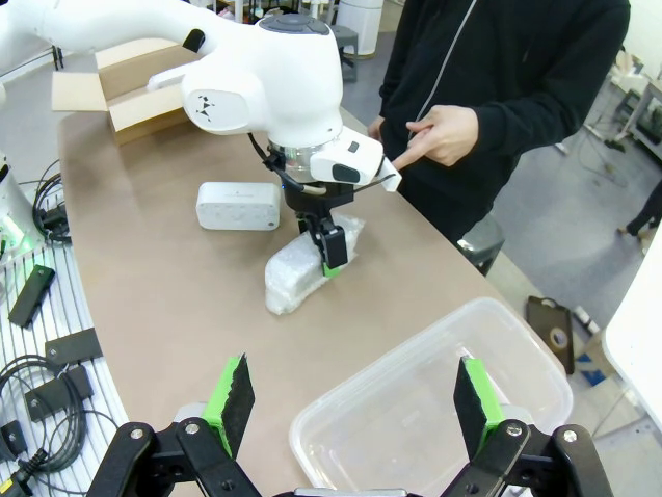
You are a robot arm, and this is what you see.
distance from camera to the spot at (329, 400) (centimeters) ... 37
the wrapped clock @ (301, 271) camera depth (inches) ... 20
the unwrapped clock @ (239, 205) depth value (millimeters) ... 580
